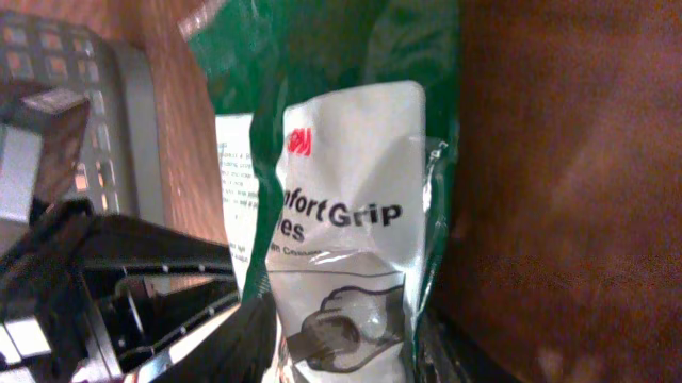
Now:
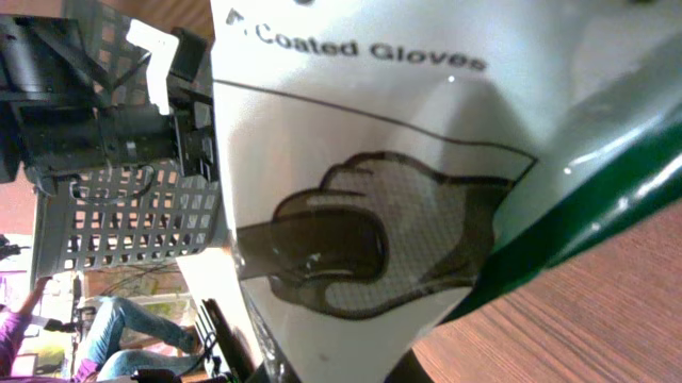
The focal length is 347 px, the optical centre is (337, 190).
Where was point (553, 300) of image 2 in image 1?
out of view
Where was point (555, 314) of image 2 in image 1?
out of view
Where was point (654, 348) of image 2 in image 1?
out of view
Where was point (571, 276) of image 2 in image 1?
out of view
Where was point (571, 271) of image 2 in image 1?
out of view
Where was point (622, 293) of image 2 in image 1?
out of view
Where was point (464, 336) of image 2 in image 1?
out of view
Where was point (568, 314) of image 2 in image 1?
out of view
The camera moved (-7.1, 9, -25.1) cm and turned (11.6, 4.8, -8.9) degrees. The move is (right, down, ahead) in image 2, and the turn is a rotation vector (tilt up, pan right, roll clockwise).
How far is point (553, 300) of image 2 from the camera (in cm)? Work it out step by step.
In image 1: out of view, so can't triangulate
Depth: about 24.4 cm
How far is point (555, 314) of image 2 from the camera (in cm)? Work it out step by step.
In image 1: out of view, so can't triangulate
Depth: about 24.2 cm
